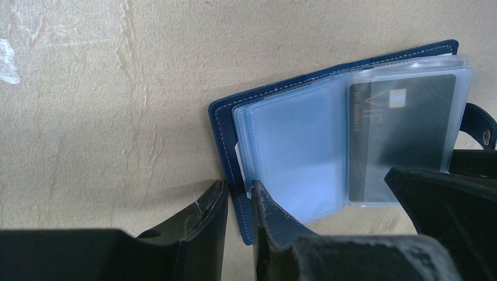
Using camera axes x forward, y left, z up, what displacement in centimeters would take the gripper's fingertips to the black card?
-0.5, -9.2, 4.3
